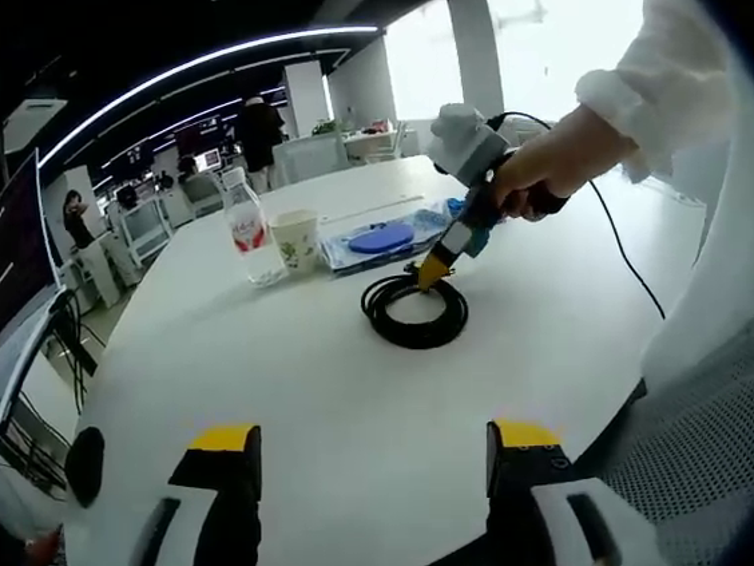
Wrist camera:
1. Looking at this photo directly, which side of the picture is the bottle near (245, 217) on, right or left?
Left
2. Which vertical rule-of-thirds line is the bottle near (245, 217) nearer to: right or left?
Left
